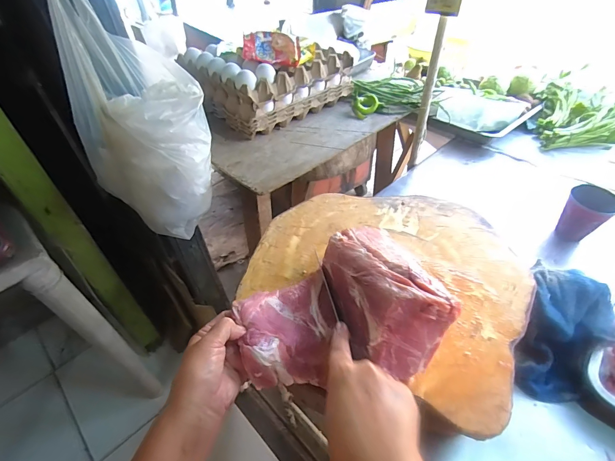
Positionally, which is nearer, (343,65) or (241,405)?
(343,65)

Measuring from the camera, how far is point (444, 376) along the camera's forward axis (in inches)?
15.43

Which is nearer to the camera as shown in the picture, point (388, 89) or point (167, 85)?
point (167, 85)

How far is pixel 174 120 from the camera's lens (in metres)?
0.526

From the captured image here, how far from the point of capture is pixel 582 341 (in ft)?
1.570

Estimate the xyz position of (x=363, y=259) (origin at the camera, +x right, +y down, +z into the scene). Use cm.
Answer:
(6.6, 3.5, 40.1)

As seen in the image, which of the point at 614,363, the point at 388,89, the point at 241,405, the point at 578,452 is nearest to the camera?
the point at 578,452

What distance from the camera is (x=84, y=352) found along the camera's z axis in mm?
1201

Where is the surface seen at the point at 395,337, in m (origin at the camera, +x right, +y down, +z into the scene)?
(0.093, 0.113, 0.356)

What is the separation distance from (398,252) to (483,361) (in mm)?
166

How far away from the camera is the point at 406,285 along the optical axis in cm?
36.4

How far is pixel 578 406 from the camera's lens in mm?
457

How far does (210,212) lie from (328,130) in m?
1.297

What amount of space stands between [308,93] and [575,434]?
719 mm

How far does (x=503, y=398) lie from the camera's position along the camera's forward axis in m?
0.374

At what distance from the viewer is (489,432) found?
35.5 cm

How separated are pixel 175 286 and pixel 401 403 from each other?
87.5 cm

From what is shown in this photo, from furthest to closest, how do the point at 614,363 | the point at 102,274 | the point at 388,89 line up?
the point at 102,274 > the point at 388,89 > the point at 614,363

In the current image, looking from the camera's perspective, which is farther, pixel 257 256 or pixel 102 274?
pixel 102 274

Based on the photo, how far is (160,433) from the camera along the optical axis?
1.003 ft

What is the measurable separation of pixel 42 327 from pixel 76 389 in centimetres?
29.1

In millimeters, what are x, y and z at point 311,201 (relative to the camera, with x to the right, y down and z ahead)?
(8, -55, 630)

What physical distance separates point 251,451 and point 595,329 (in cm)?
89.2
